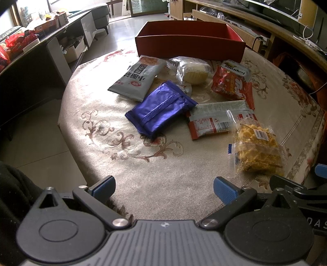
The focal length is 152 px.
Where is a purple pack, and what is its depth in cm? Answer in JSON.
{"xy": [161, 108], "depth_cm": 23.9}
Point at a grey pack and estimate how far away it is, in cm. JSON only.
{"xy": [136, 80], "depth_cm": 26.5}
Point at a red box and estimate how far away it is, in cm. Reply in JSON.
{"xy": [190, 44], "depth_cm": 31.6}
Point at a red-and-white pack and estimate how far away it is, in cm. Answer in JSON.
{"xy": [219, 121], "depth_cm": 23.3}
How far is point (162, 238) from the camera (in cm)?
5.1
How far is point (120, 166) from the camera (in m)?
0.211
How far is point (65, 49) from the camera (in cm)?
67.5
